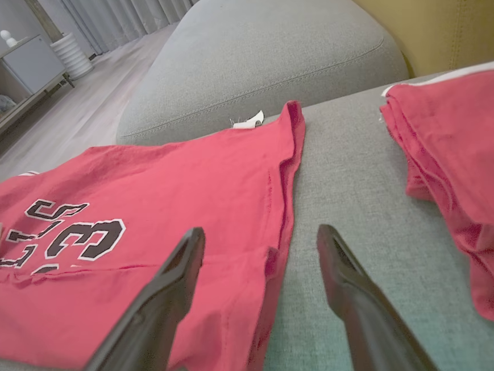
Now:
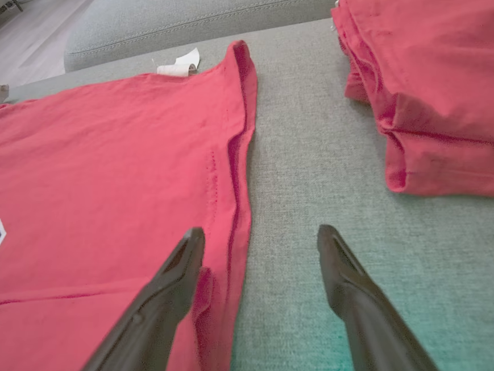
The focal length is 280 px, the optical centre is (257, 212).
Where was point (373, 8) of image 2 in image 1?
[427, 107]
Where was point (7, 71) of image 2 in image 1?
[62, 142]
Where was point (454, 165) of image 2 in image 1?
out of view
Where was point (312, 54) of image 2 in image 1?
[360, 141]
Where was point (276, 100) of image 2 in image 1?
[331, 197]
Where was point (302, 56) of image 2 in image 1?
[349, 143]
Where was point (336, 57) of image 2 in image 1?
[385, 143]
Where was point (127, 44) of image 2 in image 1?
[172, 124]
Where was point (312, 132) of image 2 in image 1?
[377, 237]
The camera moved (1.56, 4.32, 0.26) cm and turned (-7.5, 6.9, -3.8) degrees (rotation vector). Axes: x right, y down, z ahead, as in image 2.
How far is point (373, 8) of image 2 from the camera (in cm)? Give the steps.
Match in image 1: (427, 107)
Lens distortion: small
With the camera's turn undone = (427, 107) rotated by (7.5, -6.9, 3.8) degrees = (399, 82)
Parallax in y = 82 - 8 = 74 px
Pixels from centre = 82 - 212 = -130 px
Depth = (focal length * move down - pixels from centre * move ahead) / parallax = (280 * 4.32 - (-130) * 0.26) / 74 = (1209.6 - (-33.8)) / 74 = 1243.4 / 74 = 16.8 cm
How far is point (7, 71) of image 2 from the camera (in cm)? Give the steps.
Match in image 1: (62, 142)
Lens distortion: too large to triangulate
Depth by eye ~ 141.1 cm
